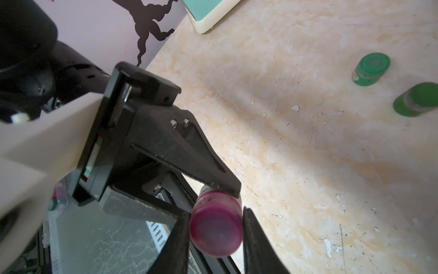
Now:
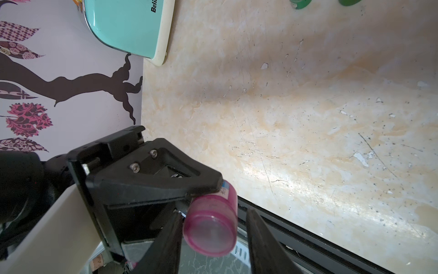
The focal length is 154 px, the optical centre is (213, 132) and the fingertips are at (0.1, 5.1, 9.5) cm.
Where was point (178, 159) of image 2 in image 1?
[205, 144]
